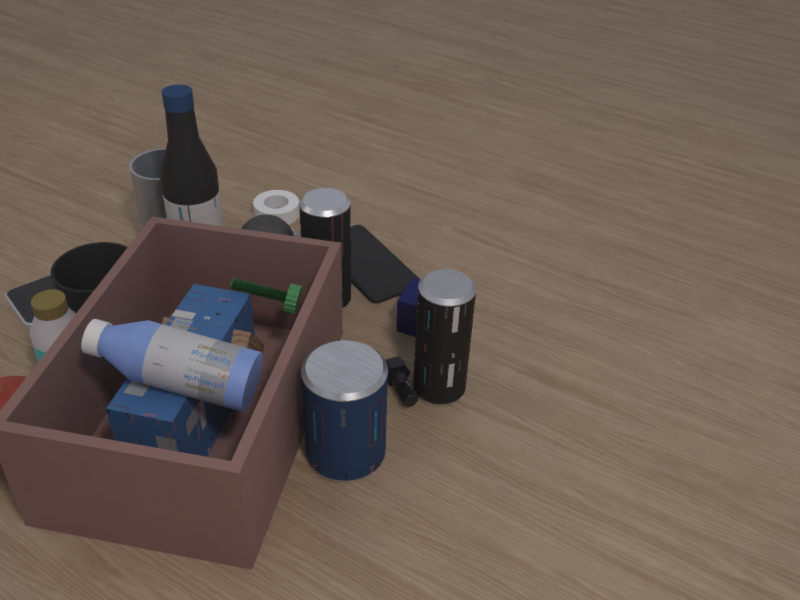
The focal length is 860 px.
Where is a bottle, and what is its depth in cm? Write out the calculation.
Position in the image: (178, 361)
Edges: (84, 334), (257, 383)
Apparent span = sqrt((257 - 84)^2 + (383 - 334)^2) = 180 px
Real span ≈ 14.7 cm
Distance from the camera = focal length * real span / apparent span = 860 * 14.7 / 180 = 70.2 cm
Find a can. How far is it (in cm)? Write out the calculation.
Position in the image: (344, 409)
Edges: (344, 341), (344, 480)
Apparent span = 480 - 341 = 139 px
Real span ≈ 12.5 cm
Distance from the camera = focal length * real span / apparent span = 860 * 12.5 / 139 = 77.3 cm
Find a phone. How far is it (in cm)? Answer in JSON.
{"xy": [376, 268], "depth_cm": 101.0}
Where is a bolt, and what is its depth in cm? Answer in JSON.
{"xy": [401, 380], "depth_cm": 84.7}
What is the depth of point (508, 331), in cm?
94.0
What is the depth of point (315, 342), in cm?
80.5
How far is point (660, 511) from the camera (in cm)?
75.6
